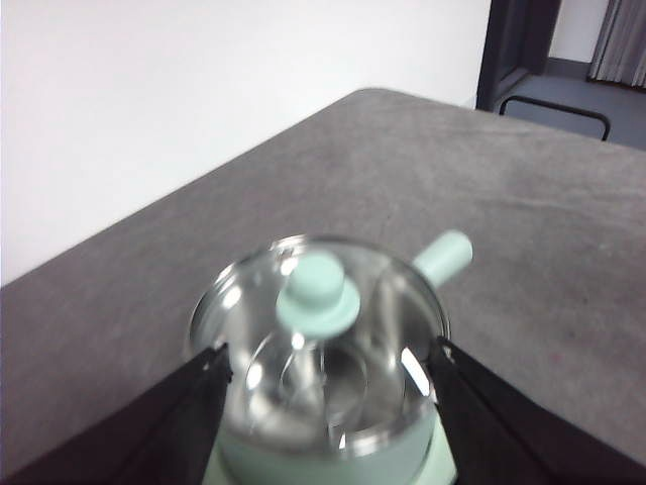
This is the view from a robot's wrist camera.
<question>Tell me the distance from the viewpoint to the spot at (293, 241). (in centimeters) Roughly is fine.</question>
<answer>34 cm</answer>
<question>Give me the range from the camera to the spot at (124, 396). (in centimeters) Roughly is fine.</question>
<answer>41 cm</answer>
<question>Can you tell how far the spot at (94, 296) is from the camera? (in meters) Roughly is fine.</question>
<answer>0.51 m</answer>
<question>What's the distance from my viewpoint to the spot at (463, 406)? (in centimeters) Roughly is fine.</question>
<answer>10 cm</answer>
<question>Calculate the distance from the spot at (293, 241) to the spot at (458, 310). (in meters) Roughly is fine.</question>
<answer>0.22 m</answer>
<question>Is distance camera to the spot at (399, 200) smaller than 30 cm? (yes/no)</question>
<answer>No</answer>
